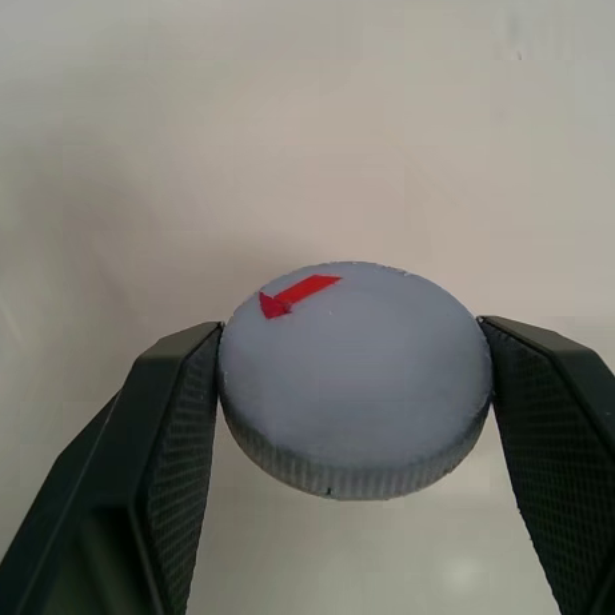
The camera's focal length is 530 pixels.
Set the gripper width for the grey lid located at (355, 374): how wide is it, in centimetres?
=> Probably around 4.6 centimetres.
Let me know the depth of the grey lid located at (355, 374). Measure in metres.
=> Roughly 0.087 metres.
